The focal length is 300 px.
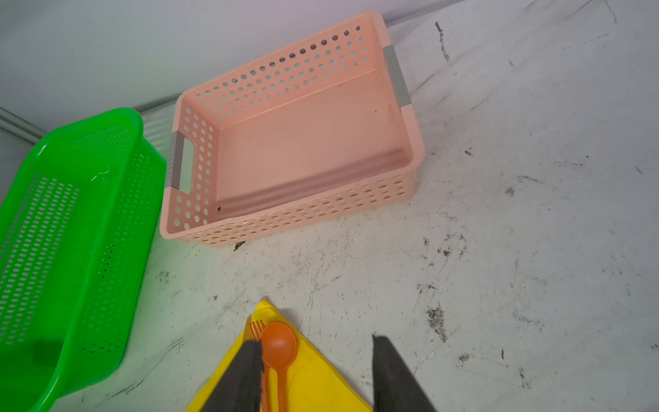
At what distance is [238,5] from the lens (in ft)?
1.36

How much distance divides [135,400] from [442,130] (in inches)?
18.80

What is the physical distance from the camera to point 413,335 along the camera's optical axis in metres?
0.29

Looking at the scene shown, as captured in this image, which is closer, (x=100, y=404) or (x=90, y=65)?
(x=100, y=404)

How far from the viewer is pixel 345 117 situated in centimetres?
39.8

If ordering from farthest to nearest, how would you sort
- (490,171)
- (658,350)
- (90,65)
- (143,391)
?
1. (90,65)
2. (143,391)
3. (490,171)
4. (658,350)

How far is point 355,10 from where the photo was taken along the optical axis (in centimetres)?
43.8

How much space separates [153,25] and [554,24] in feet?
1.82

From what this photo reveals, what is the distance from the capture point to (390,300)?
311mm

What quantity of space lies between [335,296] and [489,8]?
1.310ft

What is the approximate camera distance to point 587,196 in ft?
0.95

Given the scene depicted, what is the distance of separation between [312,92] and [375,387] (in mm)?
396

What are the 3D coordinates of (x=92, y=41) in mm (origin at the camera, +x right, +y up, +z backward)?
(-392, 255, -447)

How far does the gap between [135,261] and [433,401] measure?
390mm

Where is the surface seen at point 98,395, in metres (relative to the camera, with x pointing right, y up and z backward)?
(-0.297, -0.227, -0.378)

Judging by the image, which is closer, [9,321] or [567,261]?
[567,261]

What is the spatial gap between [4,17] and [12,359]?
48.0cm

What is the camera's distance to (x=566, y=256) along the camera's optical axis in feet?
0.92

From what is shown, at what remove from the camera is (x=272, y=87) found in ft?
1.34

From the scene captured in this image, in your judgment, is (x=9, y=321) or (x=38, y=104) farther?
(x=38, y=104)

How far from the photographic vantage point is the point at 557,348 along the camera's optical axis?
0.857ft

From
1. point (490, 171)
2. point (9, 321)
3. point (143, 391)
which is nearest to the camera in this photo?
point (490, 171)

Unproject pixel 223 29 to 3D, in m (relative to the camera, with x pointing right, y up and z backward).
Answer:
(-0.172, 0.266, -0.447)
